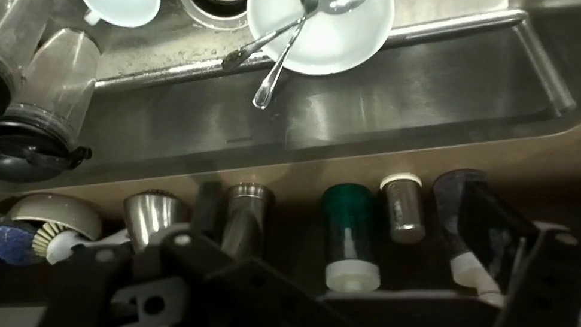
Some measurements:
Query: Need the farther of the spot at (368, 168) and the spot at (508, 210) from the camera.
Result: It would be the spot at (368, 168).
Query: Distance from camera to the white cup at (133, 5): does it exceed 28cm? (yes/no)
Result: Yes.
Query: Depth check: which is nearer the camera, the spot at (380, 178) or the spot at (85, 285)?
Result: The spot at (85, 285) is in front.
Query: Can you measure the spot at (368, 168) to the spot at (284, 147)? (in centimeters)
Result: About 10.1cm apart.
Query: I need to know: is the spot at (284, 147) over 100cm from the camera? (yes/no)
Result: No.
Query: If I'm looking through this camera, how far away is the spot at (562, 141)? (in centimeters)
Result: Estimated at 46.8cm.
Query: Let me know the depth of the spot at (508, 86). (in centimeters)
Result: I'd say 50.0cm.
